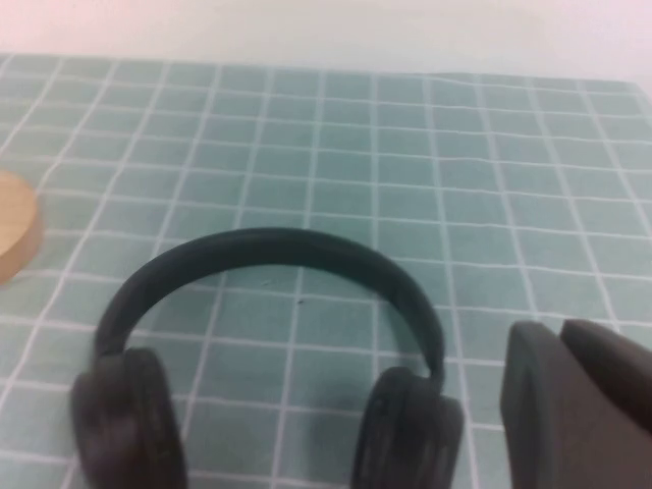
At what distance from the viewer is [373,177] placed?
1.324 ft

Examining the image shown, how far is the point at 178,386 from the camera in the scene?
25.7 centimetres

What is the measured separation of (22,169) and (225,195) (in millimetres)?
120

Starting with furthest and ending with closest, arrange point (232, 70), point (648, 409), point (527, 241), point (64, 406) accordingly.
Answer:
point (232, 70)
point (527, 241)
point (64, 406)
point (648, 409)

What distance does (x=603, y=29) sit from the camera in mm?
503

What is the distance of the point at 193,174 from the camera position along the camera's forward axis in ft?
1.28

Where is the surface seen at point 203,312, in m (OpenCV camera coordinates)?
(-0.054, 0.029, 0.290)

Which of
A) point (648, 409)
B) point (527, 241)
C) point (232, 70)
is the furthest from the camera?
point (232, 70)

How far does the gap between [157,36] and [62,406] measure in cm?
34.3

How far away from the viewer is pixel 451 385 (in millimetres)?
274

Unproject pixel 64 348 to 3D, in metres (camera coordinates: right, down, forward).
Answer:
(-0.111, 0.043, 0.272)

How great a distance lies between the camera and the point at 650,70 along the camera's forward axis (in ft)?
1.74

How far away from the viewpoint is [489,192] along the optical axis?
0.40 m

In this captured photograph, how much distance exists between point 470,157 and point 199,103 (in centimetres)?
20.4

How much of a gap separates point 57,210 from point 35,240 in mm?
33

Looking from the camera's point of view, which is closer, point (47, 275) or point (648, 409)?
point (648, 409)

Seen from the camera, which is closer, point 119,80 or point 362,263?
point 362,263

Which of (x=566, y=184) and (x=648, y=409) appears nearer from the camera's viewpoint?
(x=648, y=409)

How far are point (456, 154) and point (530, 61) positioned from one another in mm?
148

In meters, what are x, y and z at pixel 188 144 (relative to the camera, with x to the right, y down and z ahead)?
(-0.088, -0.073, 0.420)

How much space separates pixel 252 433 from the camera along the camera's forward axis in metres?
0.24

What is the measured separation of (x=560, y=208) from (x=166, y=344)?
25.9 centimetres

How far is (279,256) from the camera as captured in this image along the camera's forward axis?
31.7 centimetres
